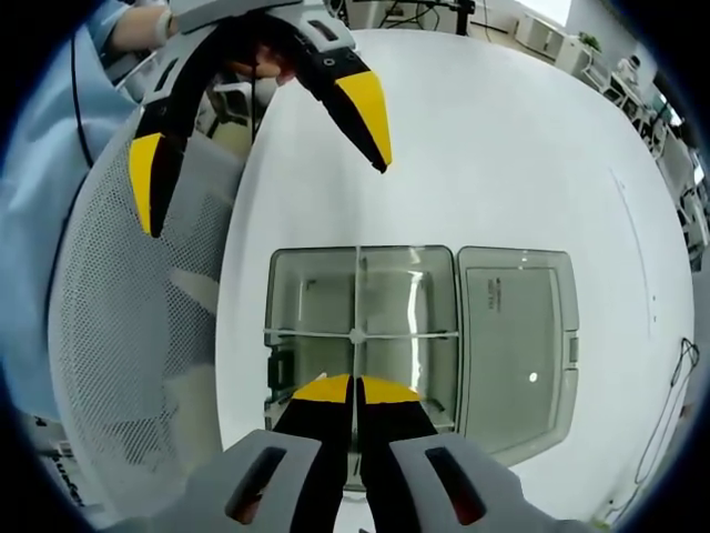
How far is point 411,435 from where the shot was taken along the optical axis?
5.9 centimetres

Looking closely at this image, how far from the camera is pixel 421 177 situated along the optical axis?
0.21 metres

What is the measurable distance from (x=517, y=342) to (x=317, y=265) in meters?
0.15

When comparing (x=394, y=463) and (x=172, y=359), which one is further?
(x=172, y=359)

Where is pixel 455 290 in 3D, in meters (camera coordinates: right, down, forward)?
(0.061, 0.011, 0.136)

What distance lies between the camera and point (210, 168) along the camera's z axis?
0.20m

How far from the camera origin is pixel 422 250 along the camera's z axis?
0.14 meters

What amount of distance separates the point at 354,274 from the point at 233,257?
12.0cm

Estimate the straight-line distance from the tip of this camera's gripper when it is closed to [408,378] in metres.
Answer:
0.05

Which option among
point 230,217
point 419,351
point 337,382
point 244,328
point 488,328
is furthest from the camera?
point 230,217

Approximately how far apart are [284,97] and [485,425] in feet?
1.48

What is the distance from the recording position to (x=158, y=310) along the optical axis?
6.51 inches

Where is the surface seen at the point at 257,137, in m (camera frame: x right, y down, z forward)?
(-0.128, -0.176, 0.251)

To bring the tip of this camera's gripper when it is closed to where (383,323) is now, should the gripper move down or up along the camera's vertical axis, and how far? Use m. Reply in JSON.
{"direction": "up", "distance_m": 0.023}

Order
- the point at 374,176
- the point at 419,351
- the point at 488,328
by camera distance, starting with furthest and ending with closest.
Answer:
the point at 374,176 → the point at 419,351 → the point at 488,328

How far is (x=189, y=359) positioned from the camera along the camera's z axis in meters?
0.18

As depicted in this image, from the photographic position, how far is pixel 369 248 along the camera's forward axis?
14.3 centimetres

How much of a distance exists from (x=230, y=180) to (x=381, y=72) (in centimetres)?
27.9

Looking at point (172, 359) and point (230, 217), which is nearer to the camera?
point (172, 359)

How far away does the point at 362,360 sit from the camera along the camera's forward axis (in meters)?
0.17

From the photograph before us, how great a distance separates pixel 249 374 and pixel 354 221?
16.3 cm

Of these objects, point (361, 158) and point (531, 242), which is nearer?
point (531, 242)

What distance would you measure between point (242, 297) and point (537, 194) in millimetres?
318

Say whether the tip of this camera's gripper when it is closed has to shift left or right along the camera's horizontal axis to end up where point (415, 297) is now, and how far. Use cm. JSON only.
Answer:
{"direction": "right", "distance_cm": 4.2}

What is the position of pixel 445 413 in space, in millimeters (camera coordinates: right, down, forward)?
(58, 91, 124)

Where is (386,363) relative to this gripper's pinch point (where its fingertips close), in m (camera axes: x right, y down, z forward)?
(0.019, 0.007, 0.041)

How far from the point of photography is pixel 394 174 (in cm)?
21.0
